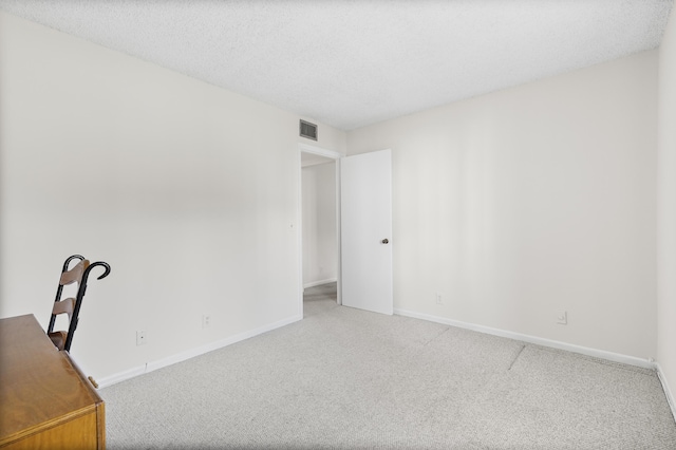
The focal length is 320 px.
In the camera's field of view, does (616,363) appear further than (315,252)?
No

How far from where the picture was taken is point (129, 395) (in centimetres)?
214

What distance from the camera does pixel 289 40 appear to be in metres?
2.26

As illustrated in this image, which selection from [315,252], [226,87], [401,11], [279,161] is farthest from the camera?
[315,252]

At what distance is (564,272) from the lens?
9.21ft

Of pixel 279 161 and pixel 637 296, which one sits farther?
pixel 279 161

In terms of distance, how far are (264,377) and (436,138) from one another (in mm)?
2952

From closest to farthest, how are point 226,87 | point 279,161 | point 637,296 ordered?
1. point 637,296
2. point 226,87
3. point 279,161

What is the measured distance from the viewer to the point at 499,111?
3172mm

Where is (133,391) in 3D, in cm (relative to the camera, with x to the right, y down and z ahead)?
(-140, 114, 219)

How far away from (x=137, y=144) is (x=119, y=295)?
3.75 feet

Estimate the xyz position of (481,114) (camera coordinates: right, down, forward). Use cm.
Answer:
(147, -113, 329)

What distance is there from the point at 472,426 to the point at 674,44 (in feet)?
8.15

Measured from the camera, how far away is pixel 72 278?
4.77ft

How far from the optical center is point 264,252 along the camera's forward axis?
3.42 meters

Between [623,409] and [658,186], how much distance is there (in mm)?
1566

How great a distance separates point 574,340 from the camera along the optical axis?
109 inches

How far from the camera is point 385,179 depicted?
4.00 meters

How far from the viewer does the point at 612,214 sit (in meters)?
2.57

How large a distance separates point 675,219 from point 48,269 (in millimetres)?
3760

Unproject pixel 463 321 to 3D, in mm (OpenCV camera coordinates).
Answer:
(1345, 1038, 3447)

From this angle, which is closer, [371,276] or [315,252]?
[371,276]

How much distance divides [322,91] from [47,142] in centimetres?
218
